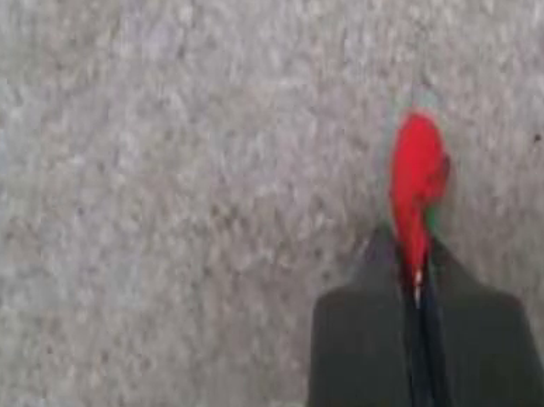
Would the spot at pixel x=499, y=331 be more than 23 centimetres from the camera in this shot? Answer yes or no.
No.
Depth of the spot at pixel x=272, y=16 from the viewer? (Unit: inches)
Somewhere near 5.4 inches.
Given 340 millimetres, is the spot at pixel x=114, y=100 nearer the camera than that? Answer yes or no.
Yes.
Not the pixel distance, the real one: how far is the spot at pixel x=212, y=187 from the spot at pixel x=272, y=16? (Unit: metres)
Around 0.028 metres, point to point.
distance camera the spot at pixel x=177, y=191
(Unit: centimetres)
Around 13.4 centimetres.
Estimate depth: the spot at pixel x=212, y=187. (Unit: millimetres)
The spot at pixel x=212, y=187 sits about 134 millimetres away.
